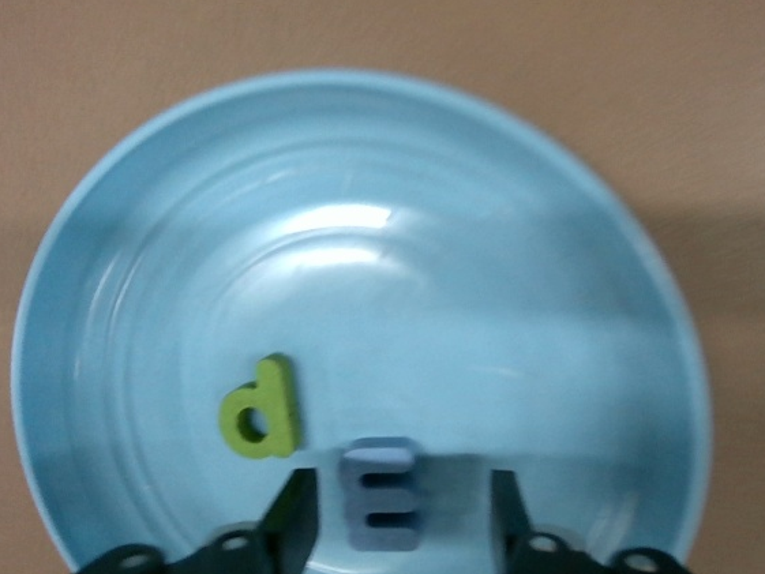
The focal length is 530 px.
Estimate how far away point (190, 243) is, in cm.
16.1
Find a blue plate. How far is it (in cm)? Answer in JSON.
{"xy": [374, 228], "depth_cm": 15.7}
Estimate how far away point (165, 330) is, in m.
0.169
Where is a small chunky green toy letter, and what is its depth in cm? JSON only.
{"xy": [269, 396], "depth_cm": 16.3}
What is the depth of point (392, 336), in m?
0.163
